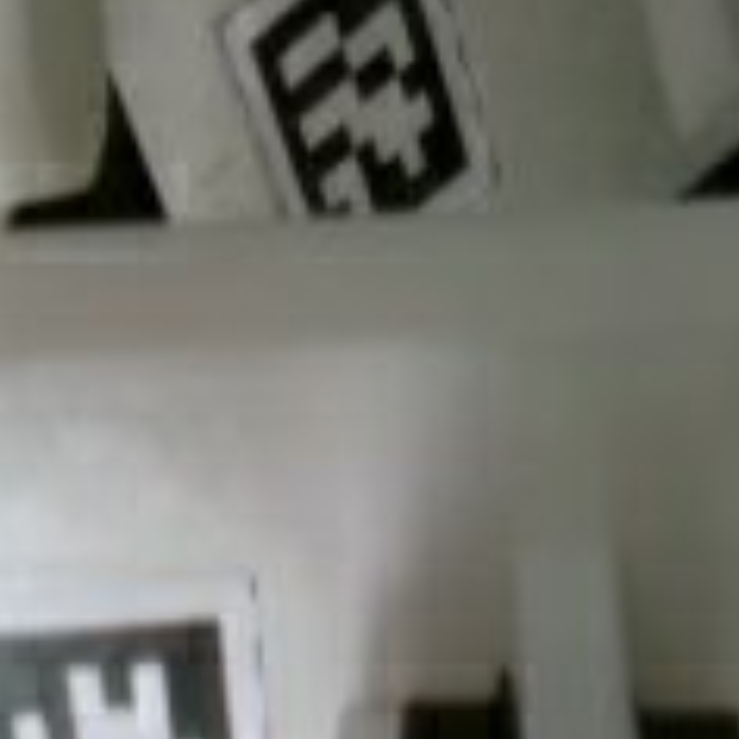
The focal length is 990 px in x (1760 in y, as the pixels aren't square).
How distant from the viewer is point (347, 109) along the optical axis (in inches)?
4.83

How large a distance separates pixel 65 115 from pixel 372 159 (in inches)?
1.47

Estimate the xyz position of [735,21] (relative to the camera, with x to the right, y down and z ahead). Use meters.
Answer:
(0.045, -0.024, 0.115)

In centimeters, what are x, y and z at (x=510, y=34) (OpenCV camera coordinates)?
(1.7, -2.3, 11.8)

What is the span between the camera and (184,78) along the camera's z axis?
0.406ft

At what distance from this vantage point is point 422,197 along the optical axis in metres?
0.125

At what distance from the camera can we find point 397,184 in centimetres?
12.4

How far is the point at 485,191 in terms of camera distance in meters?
0.124

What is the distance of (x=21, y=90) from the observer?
0.097 meters

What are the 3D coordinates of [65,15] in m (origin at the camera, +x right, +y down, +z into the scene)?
(-0.030, -0.020, 0.103)

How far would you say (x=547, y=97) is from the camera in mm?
120

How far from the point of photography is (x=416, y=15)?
119mm

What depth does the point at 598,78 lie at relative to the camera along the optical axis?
11.9 centimetres
